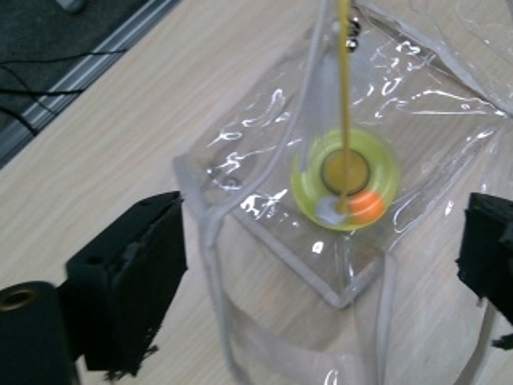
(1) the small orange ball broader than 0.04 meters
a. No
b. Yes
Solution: a
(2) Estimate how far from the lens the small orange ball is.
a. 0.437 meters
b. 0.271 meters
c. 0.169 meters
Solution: b
